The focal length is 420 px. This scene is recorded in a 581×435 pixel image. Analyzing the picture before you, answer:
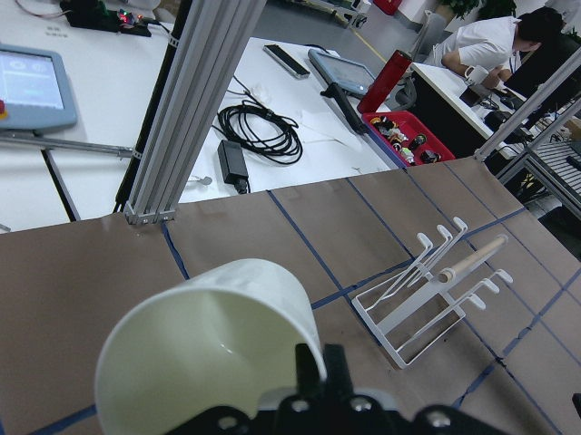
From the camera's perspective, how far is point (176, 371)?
18.9 centimetres

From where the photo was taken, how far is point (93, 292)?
505 mm

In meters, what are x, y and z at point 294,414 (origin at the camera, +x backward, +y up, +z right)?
(-0.110, -0.051, 0.000)

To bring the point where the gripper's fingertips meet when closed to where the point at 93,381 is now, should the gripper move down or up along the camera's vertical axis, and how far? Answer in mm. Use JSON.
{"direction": "down", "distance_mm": 114}

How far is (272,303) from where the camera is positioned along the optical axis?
0.147 meters

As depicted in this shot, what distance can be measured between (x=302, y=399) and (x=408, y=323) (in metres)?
0.663

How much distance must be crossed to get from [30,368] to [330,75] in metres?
1.233

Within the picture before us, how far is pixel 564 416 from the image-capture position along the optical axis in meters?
0.763

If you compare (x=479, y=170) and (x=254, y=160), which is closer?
(x=254, y=160)

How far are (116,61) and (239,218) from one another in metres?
0.543

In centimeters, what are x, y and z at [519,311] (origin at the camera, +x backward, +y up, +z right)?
(-92.5, -20.3, 49.9)

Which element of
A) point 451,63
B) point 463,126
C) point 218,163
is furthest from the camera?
point 451,63

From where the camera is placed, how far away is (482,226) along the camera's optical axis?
1.118 meters

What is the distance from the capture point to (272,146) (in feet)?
3.329

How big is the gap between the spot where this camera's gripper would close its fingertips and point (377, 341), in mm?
543

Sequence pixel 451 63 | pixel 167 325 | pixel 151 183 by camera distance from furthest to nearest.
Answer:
pixel 451 63 → pixel 151 183 → pixel 167 325

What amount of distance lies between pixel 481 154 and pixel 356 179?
0.645 meters

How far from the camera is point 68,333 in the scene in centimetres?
46.2

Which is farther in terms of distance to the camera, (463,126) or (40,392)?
(463,126)

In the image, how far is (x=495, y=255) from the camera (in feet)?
3.429

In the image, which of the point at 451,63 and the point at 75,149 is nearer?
the point at 75,149

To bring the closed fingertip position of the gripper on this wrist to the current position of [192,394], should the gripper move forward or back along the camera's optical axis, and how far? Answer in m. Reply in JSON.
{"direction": "forward", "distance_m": 0.030}

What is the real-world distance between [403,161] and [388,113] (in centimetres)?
24.2

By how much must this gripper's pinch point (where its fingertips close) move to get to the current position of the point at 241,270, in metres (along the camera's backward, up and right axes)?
(-0.025, 0.035, -0.035)

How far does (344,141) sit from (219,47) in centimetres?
82.9

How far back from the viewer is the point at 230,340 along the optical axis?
214 mm

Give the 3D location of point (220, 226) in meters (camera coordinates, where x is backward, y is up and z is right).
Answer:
(-0.671, -0.011, -0.116)
